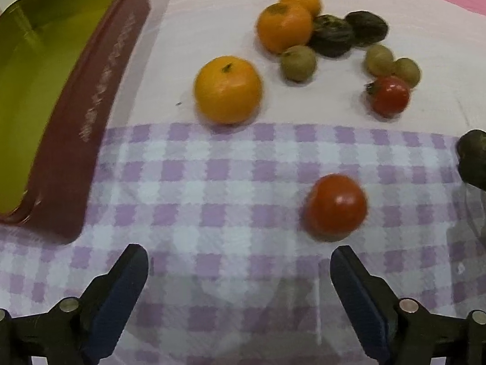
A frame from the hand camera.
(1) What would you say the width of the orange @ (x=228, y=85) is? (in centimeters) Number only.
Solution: 3.9
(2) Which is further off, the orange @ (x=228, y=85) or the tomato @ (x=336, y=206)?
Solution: orange
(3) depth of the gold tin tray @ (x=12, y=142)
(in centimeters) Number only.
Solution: 16.8
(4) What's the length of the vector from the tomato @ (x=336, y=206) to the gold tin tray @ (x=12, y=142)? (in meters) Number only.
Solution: 0.235
